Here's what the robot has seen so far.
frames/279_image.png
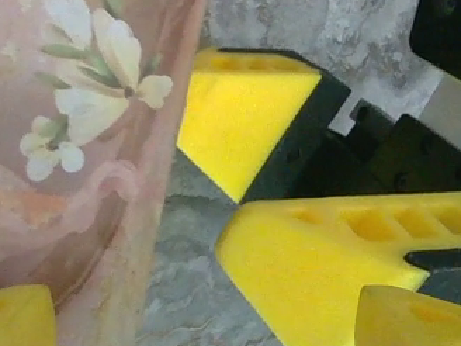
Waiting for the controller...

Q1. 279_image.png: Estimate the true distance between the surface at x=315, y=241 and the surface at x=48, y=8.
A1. 0.068 metres

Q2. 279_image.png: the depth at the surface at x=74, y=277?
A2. 0.105 metres

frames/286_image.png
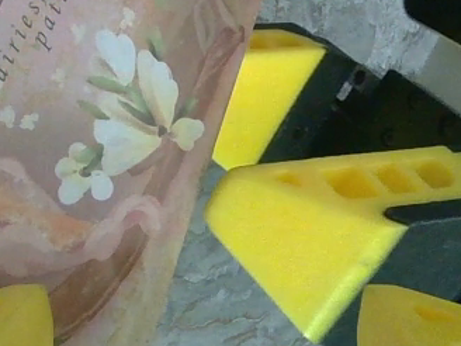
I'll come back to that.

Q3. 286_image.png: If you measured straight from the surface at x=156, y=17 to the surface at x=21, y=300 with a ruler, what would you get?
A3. 0.064 metres

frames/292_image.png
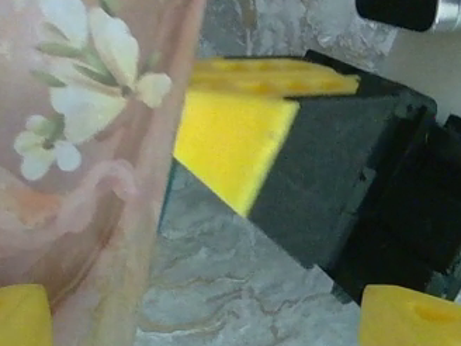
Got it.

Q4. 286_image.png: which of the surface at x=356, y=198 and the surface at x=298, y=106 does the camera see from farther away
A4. the surface at x=298, y=106

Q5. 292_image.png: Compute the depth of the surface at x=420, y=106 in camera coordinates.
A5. 0.173 metres

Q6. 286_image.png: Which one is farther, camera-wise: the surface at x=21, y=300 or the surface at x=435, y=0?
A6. the surface at x=435, y=0

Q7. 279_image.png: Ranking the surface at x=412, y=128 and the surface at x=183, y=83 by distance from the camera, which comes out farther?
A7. the surface at x=412, y=128

